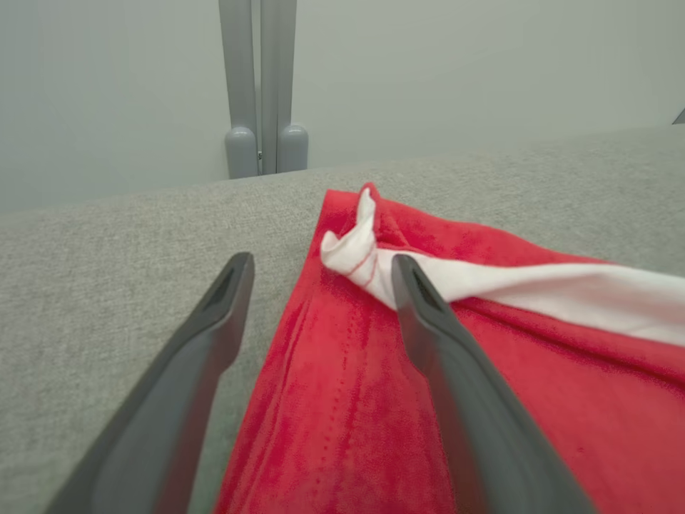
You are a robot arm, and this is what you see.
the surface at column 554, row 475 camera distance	2.2 inches
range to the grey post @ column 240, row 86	15.1 inches
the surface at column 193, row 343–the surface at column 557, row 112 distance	27.4 inches
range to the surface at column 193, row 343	2.8 inches
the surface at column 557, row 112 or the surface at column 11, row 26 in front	The surface at column 11, row 26
